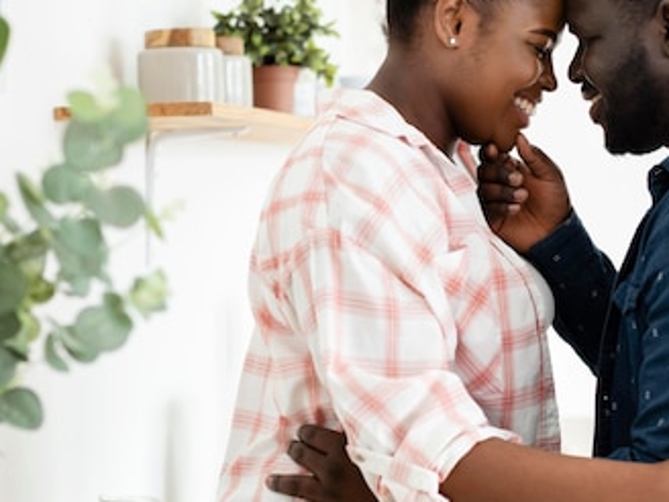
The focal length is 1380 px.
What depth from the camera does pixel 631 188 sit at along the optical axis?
364 cm

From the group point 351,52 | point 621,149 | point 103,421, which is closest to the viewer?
point 621,149

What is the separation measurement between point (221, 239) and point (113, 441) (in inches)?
23.1

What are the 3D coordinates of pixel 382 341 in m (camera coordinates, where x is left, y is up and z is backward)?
(-0.05, -0.09, -1.29)

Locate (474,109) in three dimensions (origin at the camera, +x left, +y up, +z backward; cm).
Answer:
(-16, 16, -154)

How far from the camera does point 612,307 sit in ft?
5.07

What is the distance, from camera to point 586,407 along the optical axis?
3688 millimetres

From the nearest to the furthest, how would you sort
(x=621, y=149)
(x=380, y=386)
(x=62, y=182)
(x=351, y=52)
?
1. (x=62, y=182)
2. (x=380, y=386)
3. (x=621, y=149)
4. (x=351, y=52)

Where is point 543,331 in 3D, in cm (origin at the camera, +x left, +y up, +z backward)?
(-23, -9, -152)

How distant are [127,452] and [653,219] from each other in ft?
3.09

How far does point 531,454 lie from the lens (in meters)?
1.28

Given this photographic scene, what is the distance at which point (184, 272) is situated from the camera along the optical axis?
2293mm

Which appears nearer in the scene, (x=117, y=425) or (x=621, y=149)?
(x=621, y=149)

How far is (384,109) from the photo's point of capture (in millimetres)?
1455

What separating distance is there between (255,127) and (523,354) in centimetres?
83

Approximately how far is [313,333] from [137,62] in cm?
83

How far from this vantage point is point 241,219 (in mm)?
2606

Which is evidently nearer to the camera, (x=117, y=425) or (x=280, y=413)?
(x=280, y=413)

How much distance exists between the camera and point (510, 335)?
4.82 ft

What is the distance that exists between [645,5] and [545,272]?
39 cm

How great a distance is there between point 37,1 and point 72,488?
0.64 metres

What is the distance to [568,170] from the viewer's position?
369 cm

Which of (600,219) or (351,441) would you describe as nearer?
(351,441)
